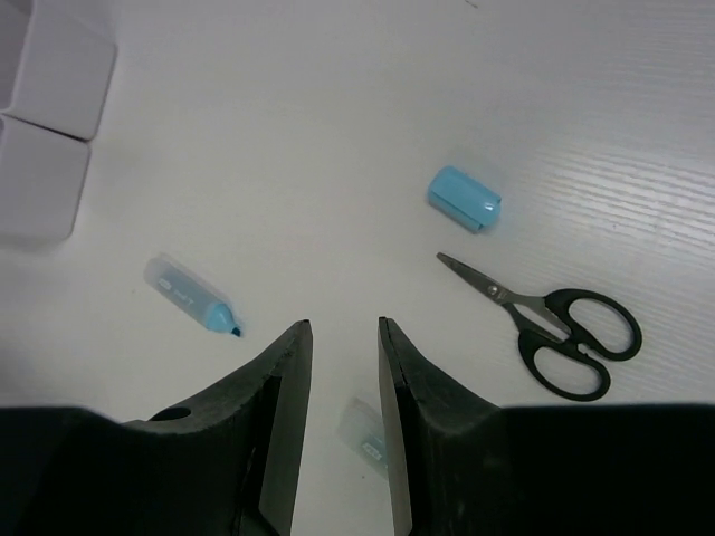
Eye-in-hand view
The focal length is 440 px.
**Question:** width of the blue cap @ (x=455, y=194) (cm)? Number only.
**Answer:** 2.5

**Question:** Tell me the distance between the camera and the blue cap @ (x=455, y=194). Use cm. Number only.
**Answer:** 25.4

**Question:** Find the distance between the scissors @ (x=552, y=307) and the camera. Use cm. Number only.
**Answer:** 24.2

